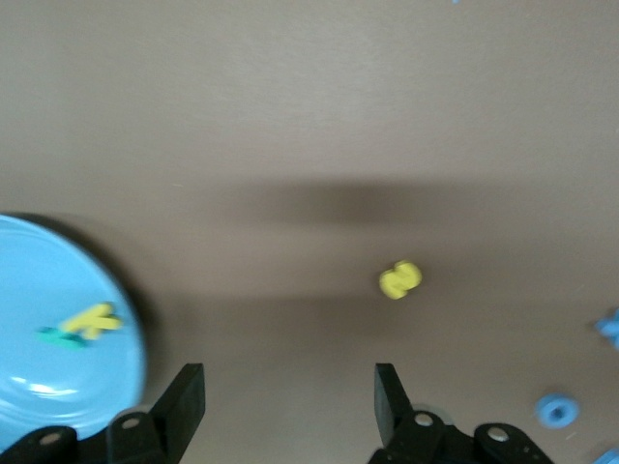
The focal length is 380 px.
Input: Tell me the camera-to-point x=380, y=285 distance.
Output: About 264 millimeters
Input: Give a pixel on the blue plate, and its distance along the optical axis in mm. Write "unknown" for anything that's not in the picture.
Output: x=40, y=388, 296 millimeters
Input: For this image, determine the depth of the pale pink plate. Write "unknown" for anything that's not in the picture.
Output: unknown
